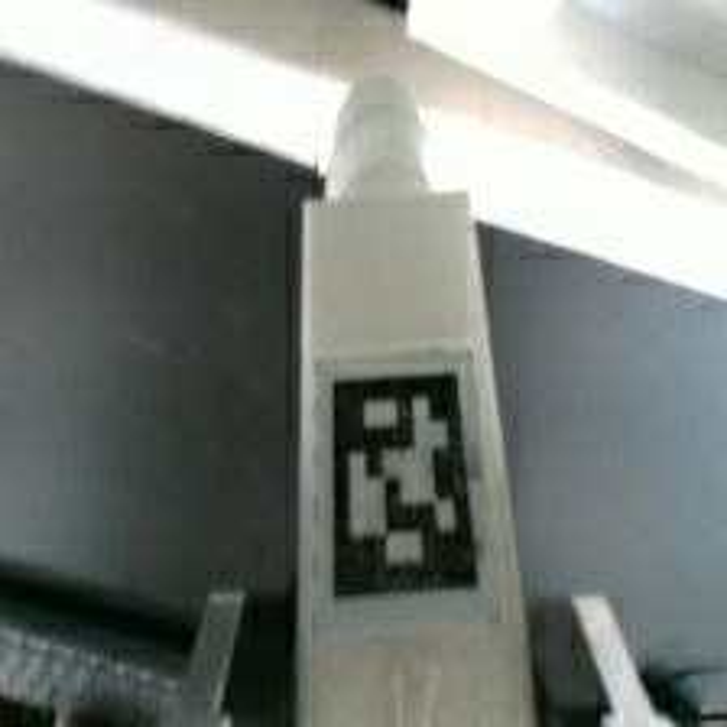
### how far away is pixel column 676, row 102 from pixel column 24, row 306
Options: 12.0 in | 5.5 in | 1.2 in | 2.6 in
12.0 in

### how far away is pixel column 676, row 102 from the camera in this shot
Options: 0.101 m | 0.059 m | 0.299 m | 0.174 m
0.174 m

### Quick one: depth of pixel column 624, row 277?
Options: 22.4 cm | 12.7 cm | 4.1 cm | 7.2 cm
22.4 cm

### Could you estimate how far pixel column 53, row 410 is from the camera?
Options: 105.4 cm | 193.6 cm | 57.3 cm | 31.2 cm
31.2 cm

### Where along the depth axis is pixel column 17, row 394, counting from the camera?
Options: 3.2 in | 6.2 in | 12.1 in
12.1 in

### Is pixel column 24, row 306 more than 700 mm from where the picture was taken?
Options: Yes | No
No

